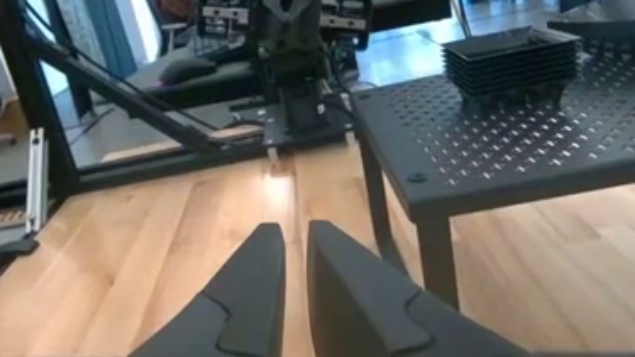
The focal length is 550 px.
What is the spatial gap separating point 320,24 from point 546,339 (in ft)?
1.224

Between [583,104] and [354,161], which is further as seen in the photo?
[354,161]

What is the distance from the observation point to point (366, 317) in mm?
76

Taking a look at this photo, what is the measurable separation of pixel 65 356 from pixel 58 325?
0.158ft

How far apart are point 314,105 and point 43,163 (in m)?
0.381

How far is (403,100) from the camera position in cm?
40.6

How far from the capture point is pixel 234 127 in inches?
36.39

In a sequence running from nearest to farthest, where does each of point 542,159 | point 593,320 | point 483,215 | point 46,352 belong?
point 542,159, point 593,320, point 46,352, point 483,215

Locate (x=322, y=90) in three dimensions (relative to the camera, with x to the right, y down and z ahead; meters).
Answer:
(0.004, -0.122, 0.767)

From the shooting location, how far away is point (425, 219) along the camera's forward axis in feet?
0.858

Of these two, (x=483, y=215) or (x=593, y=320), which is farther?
(x=483, y=215)

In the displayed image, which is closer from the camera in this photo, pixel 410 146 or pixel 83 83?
pixel 410 146

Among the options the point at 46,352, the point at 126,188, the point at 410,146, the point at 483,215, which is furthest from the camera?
the point at 126,188

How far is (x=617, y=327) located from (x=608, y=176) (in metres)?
0.145

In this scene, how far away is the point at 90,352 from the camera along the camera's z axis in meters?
0.417

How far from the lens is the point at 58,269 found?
21.87 inches

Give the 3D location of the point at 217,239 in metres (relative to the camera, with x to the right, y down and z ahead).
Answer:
(-0.103, 0.062, 0.559)

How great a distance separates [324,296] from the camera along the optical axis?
9.5cm

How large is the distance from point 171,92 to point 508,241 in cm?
79.0

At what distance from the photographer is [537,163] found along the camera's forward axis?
273 mm

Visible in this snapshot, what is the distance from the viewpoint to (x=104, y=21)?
171.56 inches

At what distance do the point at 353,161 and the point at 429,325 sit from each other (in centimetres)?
61.8

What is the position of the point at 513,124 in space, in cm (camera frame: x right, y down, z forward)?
(10.8, -3.1, 32.2)
